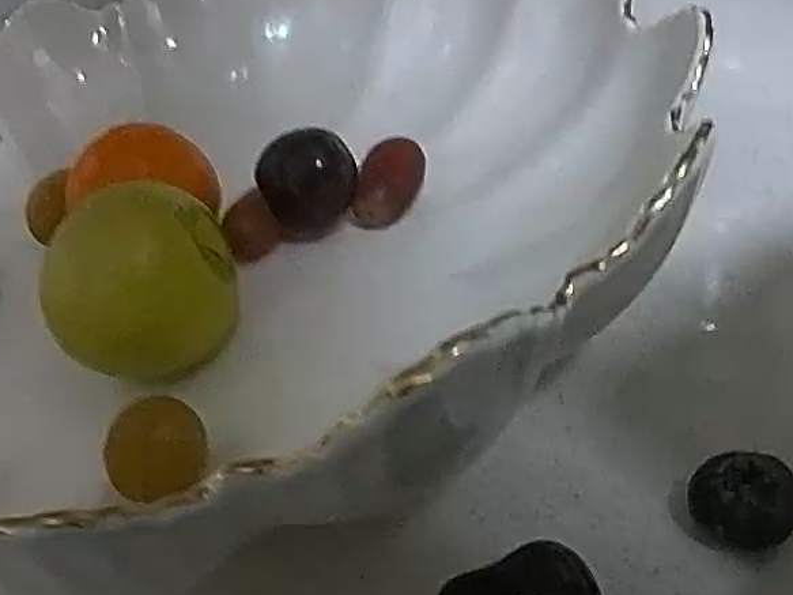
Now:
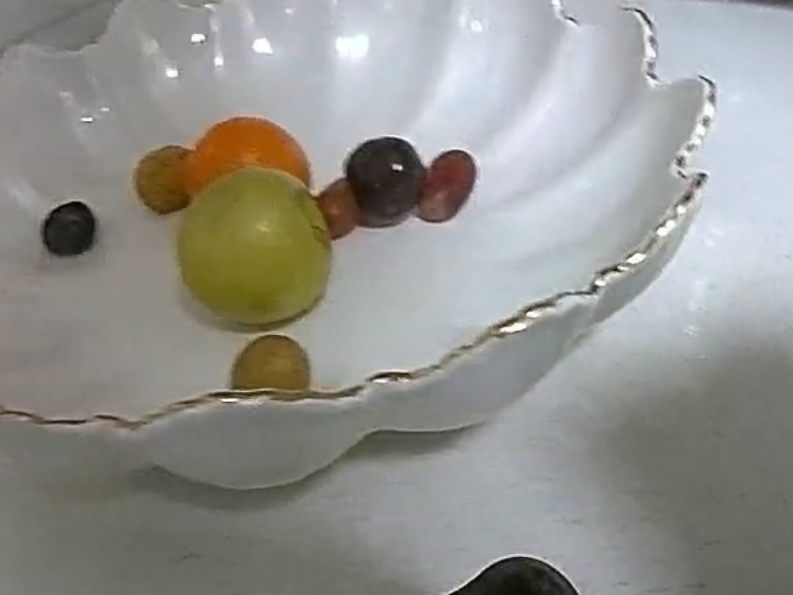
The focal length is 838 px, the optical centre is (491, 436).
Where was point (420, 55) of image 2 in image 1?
[357, 32]
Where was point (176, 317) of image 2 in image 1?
[68, 378]
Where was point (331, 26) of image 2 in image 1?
[251, 11]
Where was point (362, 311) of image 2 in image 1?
[284, 350]
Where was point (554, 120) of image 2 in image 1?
[516, 90]
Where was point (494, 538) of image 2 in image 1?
out of view
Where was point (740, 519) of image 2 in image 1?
out of view
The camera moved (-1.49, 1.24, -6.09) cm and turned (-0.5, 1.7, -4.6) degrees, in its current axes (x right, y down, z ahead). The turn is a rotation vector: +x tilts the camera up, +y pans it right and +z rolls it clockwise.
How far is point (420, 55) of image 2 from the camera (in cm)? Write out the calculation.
Match in image 1: (357, 32)
Lens distortion: too large to triangulate
Estimated depth ~ 33.6 cm
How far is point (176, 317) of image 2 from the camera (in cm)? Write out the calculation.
Match in image 1: (68, 378)
Lens distortion: too large to triangulate
Estimated depth ~ 26.4 cm
